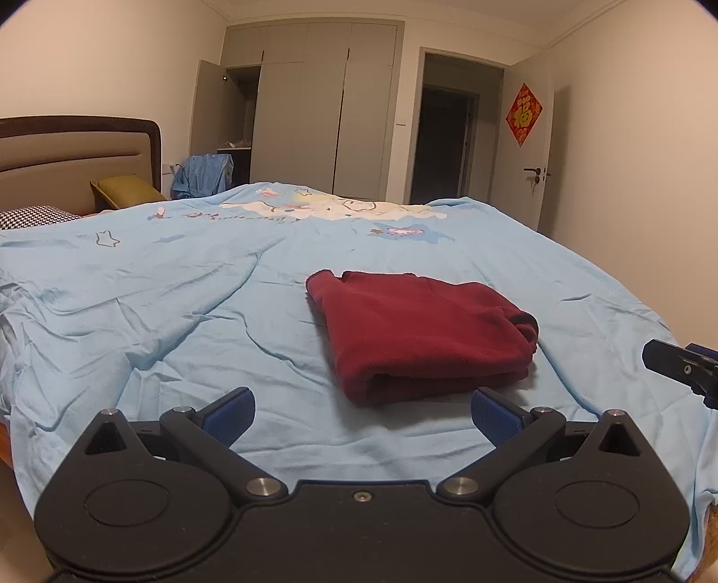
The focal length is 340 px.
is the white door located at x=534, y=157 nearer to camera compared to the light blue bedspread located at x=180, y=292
no

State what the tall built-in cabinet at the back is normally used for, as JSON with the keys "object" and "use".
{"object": "wardrobe", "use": "storing clothes and linen"}

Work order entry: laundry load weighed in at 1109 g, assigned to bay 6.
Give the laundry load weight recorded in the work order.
1109 g

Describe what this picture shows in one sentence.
A folded dark red cloth lies on a light blue bedspread in front of a two-jawed black gripper, with a wardrobe and an open door in the background.

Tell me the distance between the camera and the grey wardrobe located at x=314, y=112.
270 cm

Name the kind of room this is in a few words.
A bedroom

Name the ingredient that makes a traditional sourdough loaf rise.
Sourdough starter (wild yeast)

